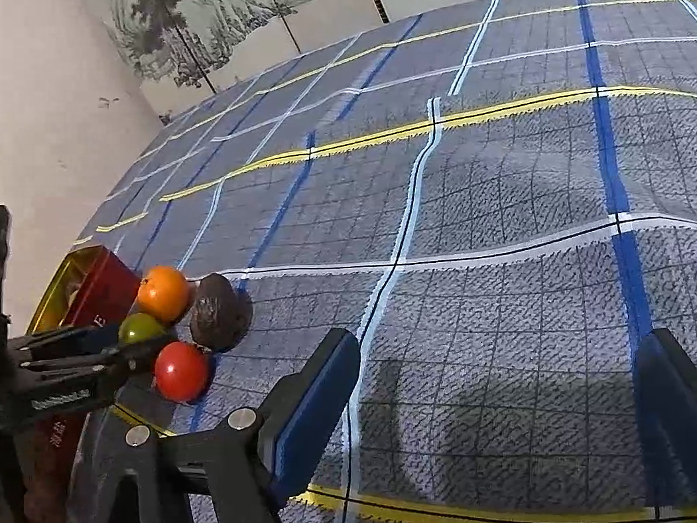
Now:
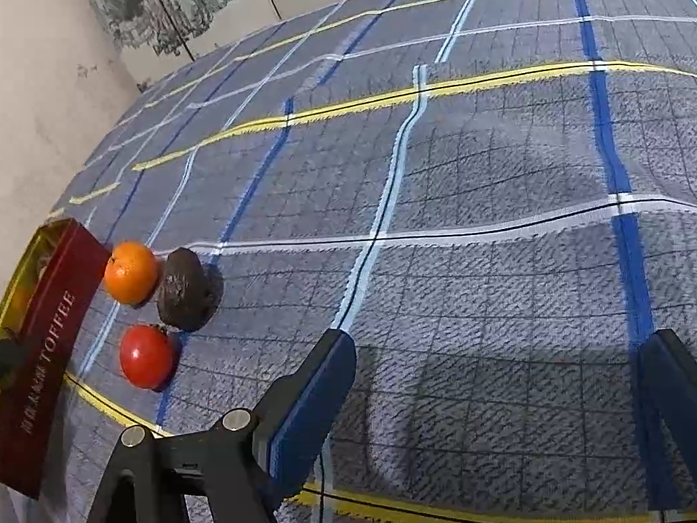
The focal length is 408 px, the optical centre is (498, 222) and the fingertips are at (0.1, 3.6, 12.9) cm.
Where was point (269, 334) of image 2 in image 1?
[299, 353]
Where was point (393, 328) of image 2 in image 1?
[411, 342]
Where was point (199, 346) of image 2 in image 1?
[232, 366]
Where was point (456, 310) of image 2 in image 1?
[470, 326]
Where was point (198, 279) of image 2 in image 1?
[229, 303]
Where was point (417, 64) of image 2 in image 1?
[431, 97]
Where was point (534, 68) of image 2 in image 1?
[541, 97]
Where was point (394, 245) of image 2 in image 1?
[413, 270]
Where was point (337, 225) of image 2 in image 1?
[360, 252]
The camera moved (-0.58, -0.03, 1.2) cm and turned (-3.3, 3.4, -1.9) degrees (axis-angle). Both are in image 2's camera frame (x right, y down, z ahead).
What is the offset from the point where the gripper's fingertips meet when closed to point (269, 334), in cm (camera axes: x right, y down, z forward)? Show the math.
In image 1: (299, 353)
Lens distortion: too large to triangulate
Depth ≈ 14.8 cm
Right of the camera ≈ -9.6 cm
Down from the camera ≈ 4.7 cm
From the fingertips = (right, down, depth) − fingertips = (-9.6, 4.7, 14.8) − (0.1, 3.6, 12.9) = (-9.7, 1.1, 1.9) cm
If I closed now, would that point be between the fingertips? no
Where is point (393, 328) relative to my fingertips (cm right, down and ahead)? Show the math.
In image 1: (411, 342)
Lens distortion: too large to triangulate
Depth ≈ 13.9 cm
Right of the camera ≈ -3.7 cm
Down from the camera ≈ 3.8 cm
From the fingertips = (right, down, depth) − fingertips = (-3.7, 3.8, 13.9) − (0.1, 3.6, 12.9) = (-3.8, 0.2, 1.0) cm
If I closed now, would that point be between the fingertips? maybe
